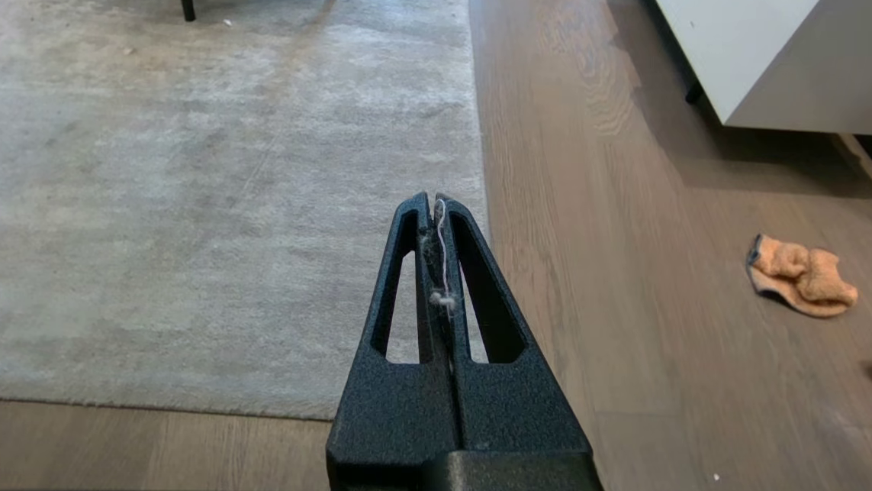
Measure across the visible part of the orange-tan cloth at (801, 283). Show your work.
Actual span: about 11.5 cm
Opposite edges: (795, 308), (810, 249)
Span in pixels = sqrt((810 - 795)^2 + (308 - 249)^2) = 61 px
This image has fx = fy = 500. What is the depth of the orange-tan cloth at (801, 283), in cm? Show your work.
Depth = focal length * actual span / span in pixels = 500 * 11.5 / 61 = 94.3 cm
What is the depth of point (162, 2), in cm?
135.4
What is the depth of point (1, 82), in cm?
112.8
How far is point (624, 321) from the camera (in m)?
0.854
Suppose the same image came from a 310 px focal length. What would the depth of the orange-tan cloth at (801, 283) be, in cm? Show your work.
Depth = focal length * actual span / span in pixels = 310 * 11.5 / 61 = 58.4 cm
